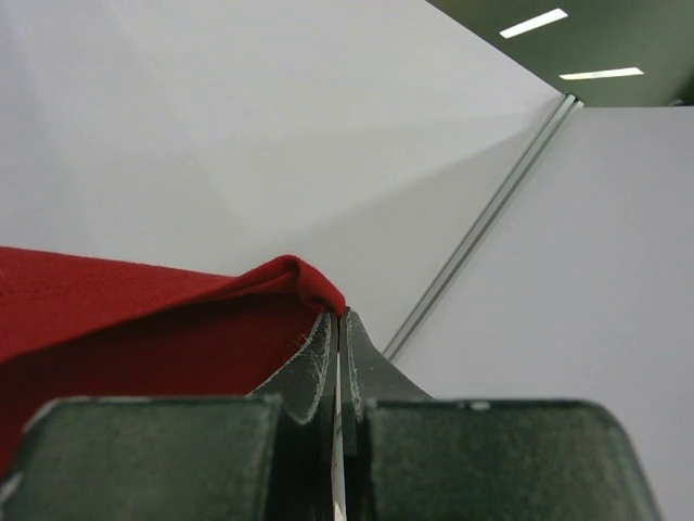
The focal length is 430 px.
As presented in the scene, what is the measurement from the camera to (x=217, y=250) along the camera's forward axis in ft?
2.839

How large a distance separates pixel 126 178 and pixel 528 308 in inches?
30.25

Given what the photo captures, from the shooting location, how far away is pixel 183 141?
2.595ft

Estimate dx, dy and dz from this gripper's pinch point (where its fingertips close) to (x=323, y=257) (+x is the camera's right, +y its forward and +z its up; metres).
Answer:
(-0.042, 0.722, 0.028)

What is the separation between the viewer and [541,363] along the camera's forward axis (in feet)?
2.025

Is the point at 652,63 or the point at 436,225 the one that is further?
the point at 652,63

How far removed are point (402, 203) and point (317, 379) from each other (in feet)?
2.511

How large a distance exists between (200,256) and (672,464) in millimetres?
807

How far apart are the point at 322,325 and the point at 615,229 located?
0.625m

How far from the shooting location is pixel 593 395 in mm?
540

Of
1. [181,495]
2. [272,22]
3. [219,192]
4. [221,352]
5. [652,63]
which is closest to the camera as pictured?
[181,495]

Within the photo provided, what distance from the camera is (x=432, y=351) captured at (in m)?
0.822

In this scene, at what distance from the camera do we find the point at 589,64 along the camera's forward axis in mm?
2670

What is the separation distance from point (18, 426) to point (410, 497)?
0.792 feet

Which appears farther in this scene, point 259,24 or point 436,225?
point 436,225

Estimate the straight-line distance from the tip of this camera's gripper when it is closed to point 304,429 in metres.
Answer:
0.104

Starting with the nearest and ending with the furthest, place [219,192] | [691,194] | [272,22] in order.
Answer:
1. [691,194]
2. [272,22]
3. [219,192]

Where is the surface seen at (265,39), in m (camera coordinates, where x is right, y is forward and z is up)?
(-0.139, 0.729, 0.384)

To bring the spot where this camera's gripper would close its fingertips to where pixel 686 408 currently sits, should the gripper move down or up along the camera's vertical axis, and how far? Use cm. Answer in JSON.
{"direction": "down", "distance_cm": 14.0}

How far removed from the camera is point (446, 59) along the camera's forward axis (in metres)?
0.734

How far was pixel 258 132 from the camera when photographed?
0.785 meters

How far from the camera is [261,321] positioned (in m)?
0.186

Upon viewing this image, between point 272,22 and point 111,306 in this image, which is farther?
point 272,22

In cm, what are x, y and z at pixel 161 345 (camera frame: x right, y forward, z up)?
(-8.2, 18.8, -3.7)

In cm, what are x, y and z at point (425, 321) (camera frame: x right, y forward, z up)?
(16.7, 88.0, -12.5)

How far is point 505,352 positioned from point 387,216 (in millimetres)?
333

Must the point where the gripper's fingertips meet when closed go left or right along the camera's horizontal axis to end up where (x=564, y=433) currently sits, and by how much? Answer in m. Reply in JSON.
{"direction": "right", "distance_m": 0.019}
